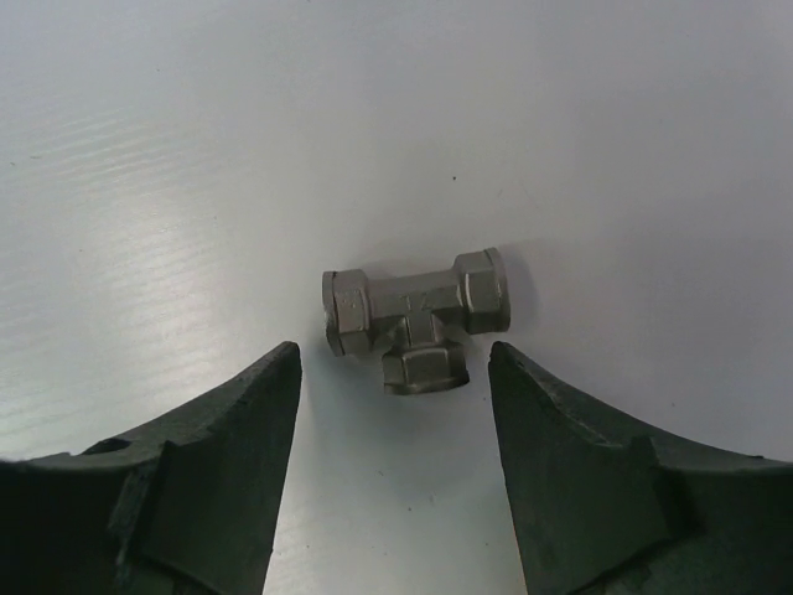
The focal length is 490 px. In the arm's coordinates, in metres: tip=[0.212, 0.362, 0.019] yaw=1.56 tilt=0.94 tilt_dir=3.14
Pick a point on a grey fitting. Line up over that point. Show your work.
Grey fitting: pixel (409, 310)
Going straight down, the gripper lands at: (394, 352)
Offset right in the image ≈ 0.004 m
Offset up in the image ≈ 0.013 m
Image right, in the arm's axes = (cos(yaw), sin(yaw)) = (cos(1.56), sin(1.56)) = (0.011, 1.000)
Image up, in the arm's axes = (-sin(yaw), cos(yaw)) = (-1.000, 0.011)
Move = offset right · image right + offset up · image up = 0.004 · (0.011, 1.000) + 0.013 · (-1.000, 0.011) = (-0.013, 0.004) m
Target = tip + move = (0.212, 0.362) + (-0.013, 0.004) = (0.199, 0.366) m
Distance to move = √((-0.013)² + 0.004²) = 0.014 m
Lined up before moving (within 0.02 m)? 0.014 < 0.02, so yes
